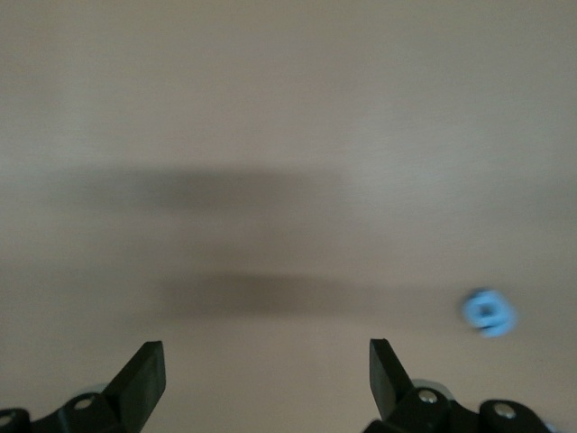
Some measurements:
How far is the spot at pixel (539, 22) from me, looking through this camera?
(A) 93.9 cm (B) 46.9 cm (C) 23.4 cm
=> C
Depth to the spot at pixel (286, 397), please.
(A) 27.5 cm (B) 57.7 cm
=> A
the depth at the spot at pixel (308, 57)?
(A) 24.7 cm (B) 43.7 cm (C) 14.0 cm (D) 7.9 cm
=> A
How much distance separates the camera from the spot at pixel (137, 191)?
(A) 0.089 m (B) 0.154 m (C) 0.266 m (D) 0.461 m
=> C
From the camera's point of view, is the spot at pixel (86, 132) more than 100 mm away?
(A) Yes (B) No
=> A
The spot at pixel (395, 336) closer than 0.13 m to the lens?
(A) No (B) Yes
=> A
